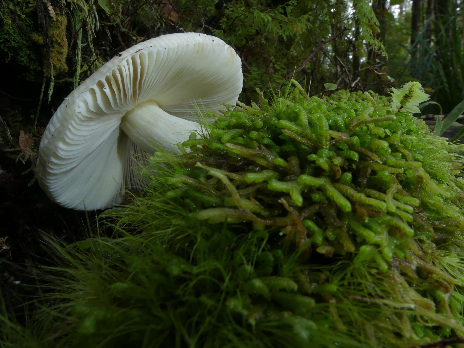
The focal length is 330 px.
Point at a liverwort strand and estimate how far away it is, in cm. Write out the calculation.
Pixel: (360, 197)
Opposite edges: (333, 184), (386, 209)
Apparent size = √((386 - 333)² + (209 - 184)²) = 59 px
Real size ≈ 1.3 cm
Distance = focal length × real size / apparent size = 330 × 1.3 / 59 = 7.3 cm
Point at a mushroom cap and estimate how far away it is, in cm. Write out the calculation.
Pixel: (136, 95)
Opposite edges: (42, 188), (223, 42)
Apparent size = √((223 - 42)² + (188 - 42)²) = 233 px
Real size ≈ 8.7 cm
Distance = focal length × real size / apparent size = 330 × 8.7 / 233 = 12.3 cm
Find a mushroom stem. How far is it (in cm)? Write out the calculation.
Pixel: (156, 127)
Opposite edges: (121, 120), (197, 129)
Apparent size = √((197 - 121)² + (129 - 120)²) = 77 px
Real size ≈ 3.1 cm
Distance = focal length × real size / apparent size = 330 × 3.1 / 77 = 13.3 cm
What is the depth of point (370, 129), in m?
0.091
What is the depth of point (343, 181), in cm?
8.1
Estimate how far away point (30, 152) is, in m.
0.128
